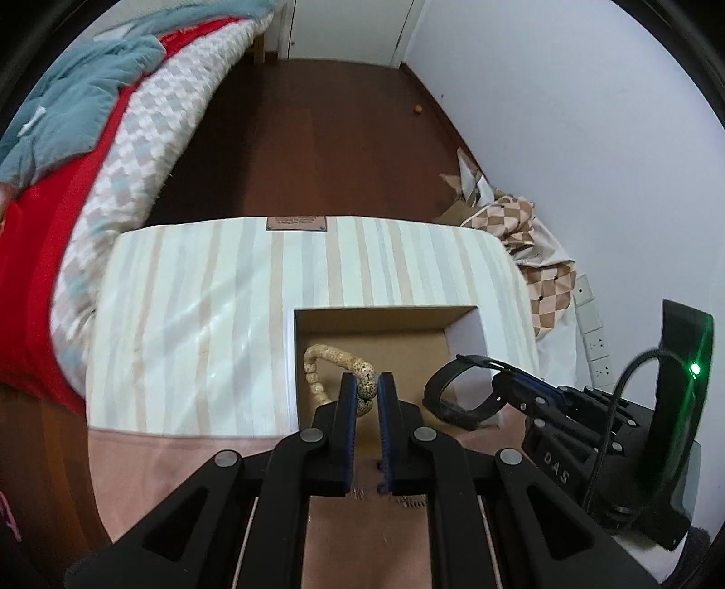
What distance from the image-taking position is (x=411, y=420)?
0.294 ft

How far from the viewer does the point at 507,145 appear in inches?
34.61

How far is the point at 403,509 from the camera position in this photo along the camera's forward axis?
23.0cm

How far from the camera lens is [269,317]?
0.889 feet

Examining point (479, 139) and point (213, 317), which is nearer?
point (213, 317)

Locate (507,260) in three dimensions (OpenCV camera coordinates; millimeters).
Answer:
(212, -71, 372)

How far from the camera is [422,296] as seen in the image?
323 mm

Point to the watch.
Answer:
(453,399)

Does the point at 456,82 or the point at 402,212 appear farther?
the point at 456,82

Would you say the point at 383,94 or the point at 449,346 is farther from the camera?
the point at 383,94

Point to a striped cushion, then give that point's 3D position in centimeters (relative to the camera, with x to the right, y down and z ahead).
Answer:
(204, 317), at (-16.6, 1.0, 25.3)

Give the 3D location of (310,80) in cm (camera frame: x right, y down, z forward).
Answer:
(-33.1, -136.6, 123.0)

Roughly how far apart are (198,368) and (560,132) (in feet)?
3.604

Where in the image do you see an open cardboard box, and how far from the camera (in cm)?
[385,314], 24.3 cm

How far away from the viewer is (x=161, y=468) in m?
0.185

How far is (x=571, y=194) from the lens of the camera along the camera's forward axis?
0.649 metres

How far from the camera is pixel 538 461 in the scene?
0.106 m

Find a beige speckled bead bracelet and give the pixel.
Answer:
[329,363]

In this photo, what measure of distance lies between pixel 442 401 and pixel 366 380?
115 mm

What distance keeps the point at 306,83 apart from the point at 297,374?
169.7 centimetres

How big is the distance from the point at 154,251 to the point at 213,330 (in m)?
0.138
